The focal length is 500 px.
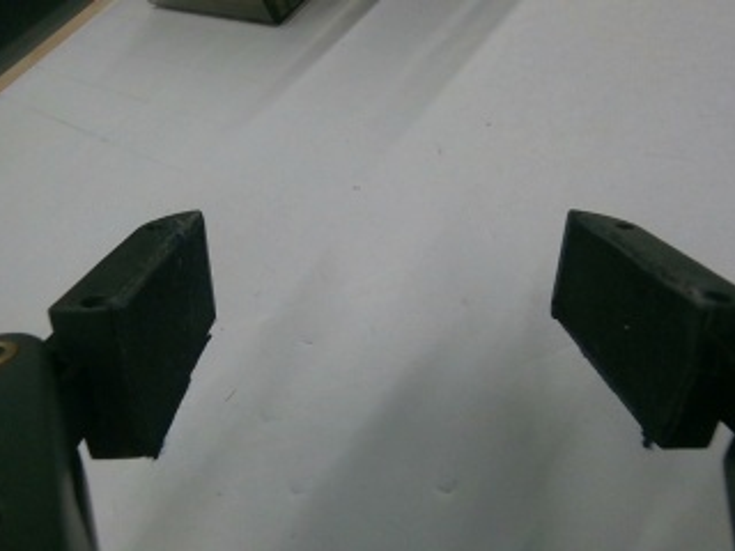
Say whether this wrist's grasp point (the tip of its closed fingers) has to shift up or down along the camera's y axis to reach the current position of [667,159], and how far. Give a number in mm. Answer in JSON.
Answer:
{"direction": "up", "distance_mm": 29}

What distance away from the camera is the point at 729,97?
149 millimetres

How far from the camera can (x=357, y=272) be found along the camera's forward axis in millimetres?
154

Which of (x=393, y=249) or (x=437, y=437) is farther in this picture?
(x=393, y=249)

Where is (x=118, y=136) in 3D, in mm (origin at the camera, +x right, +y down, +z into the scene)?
(-125, -70, 246)

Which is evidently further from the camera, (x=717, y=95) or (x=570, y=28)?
(x=570, y=28)

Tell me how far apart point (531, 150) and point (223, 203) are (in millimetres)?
113

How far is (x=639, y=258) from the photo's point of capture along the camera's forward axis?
86mm

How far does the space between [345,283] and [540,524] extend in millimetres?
82

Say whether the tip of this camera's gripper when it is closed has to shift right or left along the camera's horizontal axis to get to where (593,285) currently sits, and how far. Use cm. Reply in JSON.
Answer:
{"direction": "right", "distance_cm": 4.1}

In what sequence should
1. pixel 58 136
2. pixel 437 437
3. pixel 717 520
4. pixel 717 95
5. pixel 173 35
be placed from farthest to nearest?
pixel 173 35
pixel 58 136
pixel 717 95
pixel 437 437
pixel 717 520

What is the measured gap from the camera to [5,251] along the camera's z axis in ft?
0.72

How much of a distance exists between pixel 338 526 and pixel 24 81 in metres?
0.36

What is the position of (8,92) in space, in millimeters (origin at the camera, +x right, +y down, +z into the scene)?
(-237, -120, 321)

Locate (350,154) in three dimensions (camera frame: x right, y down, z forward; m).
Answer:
(-0.006, -0.045, 0.185)

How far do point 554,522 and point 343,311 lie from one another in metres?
0.08

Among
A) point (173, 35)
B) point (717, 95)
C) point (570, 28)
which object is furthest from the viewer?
point (173, 35)

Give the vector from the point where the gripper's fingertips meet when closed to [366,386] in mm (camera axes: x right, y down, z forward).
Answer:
(-3, 34, 24)

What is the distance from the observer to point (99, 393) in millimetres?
75

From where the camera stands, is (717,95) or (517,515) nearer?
(517,515)

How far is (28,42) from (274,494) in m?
1.67

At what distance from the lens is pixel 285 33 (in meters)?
0.25

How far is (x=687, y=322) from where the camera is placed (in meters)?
0.07

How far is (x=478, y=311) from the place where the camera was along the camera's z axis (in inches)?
5.30

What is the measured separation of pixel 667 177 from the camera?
140mm

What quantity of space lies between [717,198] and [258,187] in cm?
14.7

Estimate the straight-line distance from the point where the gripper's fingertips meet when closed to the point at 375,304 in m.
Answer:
0.04
